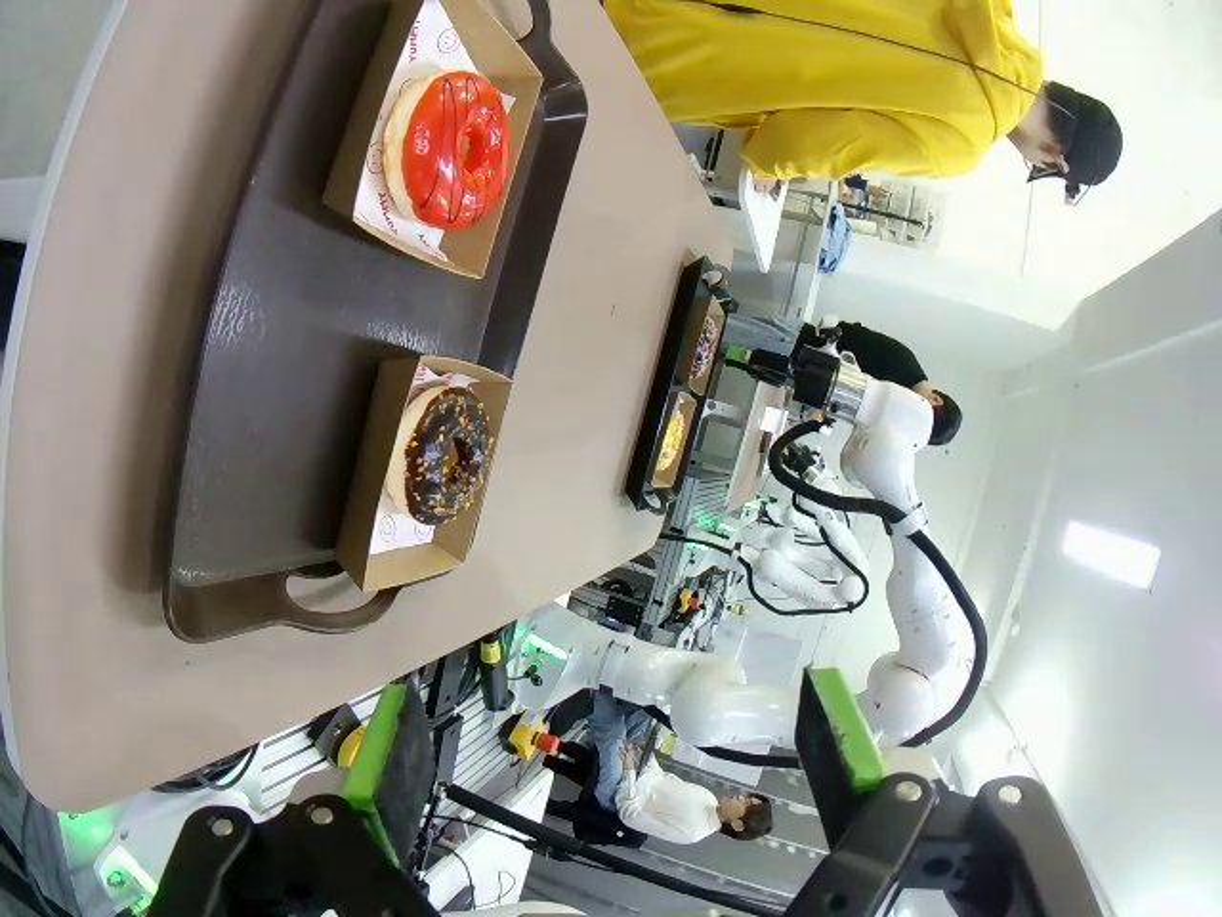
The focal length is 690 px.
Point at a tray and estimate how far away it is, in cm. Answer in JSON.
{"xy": [316, 300], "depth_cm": 33.3}
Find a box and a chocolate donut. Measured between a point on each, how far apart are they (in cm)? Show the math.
Box: at (422, 562), depth ≈ 46.8 cm
Chocolate donut: at (440, 469), depth ≈ 43.6 cm
Offset across the image ≈ 6.9 cm
Depth offset = 46.8 - 43.6 = 3.2 cm
Straight-line distance = √(offset across the image² + depth offset²) = √(6.9² + 3.2²) = 7.6 cm
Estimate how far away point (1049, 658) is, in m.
3.058
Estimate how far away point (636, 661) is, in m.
1.159
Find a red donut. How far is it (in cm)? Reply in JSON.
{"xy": [447, 125], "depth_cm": 33.0}
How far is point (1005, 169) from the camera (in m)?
3.849
